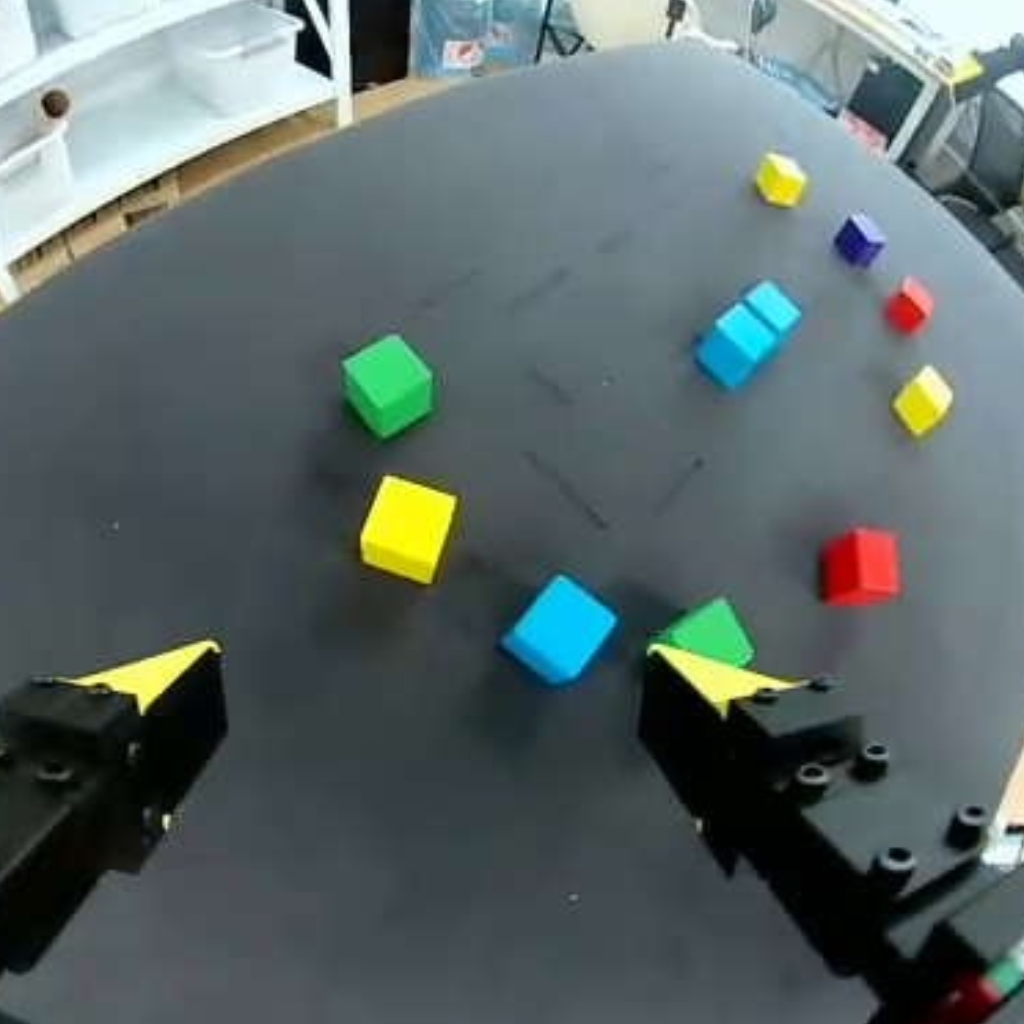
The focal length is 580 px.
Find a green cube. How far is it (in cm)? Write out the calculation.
Position in the image: (389, 386)
Opposite edges: (366, 347), (411, 422)
Span in pixels = sqrt((411 - 366)^2 + (422 - 347)^2) = 87 px
Physical span: about 4.0 cm
Depth = focal length * physical span / span in pixels = 580 * 4.0 / 87 = 26.7 cm
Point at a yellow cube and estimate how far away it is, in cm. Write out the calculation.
Position in the image: (408, 524)
Opposite edges: (370, 516), (445, 542)
Span in pixels = sqrt((445 - 370)^2 + (542 - 516)^2) = 79 px
Physical span: about 3.1 cm
Depth = focal length * physical span / span in pixels = 580 * 3.1 / 79 = 22.8 cm
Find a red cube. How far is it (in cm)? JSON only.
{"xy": [860, 565], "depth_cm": 21.8}
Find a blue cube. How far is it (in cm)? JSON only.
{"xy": [565, 623], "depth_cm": 20.6}
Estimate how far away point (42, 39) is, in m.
0.863
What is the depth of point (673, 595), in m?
0.241
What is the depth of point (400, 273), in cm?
32.2
